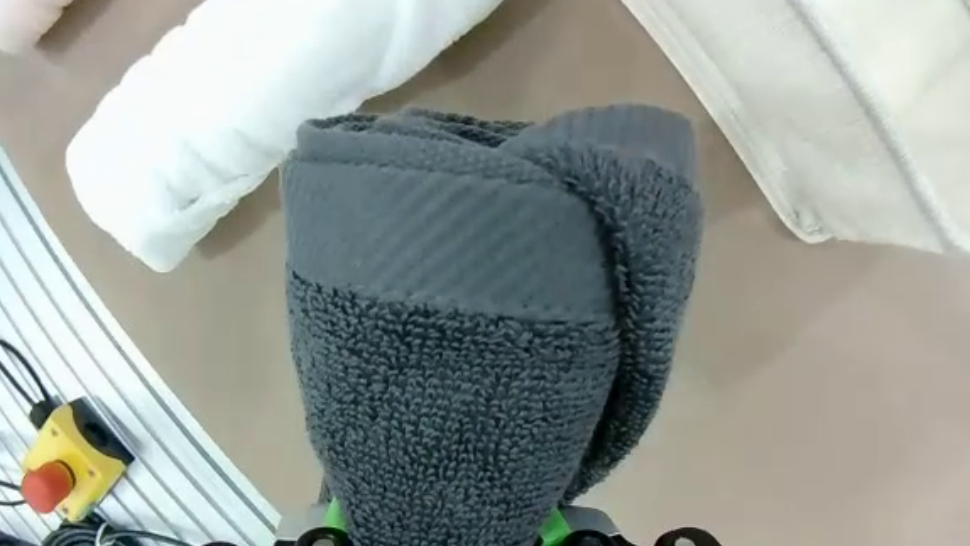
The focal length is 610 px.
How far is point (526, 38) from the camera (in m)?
0.274
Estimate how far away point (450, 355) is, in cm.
9.2
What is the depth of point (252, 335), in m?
0.316
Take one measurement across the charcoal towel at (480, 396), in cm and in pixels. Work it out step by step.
Physical span ≈ 6.3 cm
Endpoints: (304, 404), (662, 388)
Span in the image = √((662 - 304)² + (404 - 388)²) = 358 px
